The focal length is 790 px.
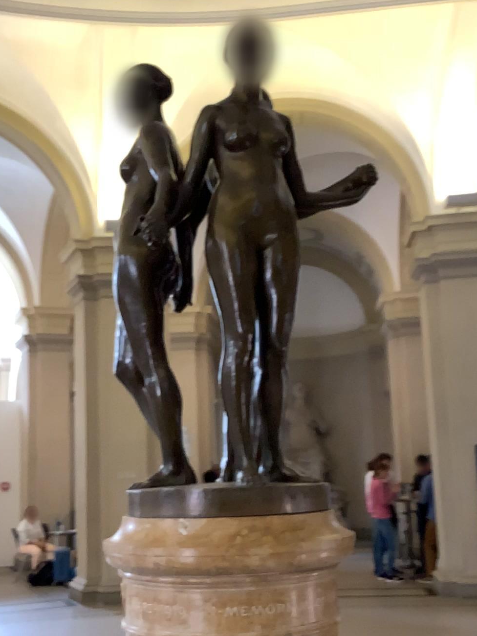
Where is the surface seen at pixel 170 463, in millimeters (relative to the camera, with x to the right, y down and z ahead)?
(-144, 308, 1658)

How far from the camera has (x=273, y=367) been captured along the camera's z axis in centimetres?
164

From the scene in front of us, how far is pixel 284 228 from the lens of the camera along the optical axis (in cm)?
165

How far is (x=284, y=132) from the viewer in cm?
173

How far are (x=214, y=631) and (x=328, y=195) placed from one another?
1012 mm

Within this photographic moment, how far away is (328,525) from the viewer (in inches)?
61.2

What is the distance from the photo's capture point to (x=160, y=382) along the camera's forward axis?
168cm

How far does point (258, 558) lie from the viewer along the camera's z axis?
4.70ft

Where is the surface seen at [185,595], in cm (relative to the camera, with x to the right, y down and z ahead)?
(-10, 52, 146)

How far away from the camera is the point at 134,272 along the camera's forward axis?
169cm

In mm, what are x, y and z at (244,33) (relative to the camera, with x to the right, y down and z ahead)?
(11, -603, 1723)

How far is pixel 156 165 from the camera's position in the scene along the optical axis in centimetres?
174

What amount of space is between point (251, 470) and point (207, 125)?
74 centimetres

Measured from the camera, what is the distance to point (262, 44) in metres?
1.72
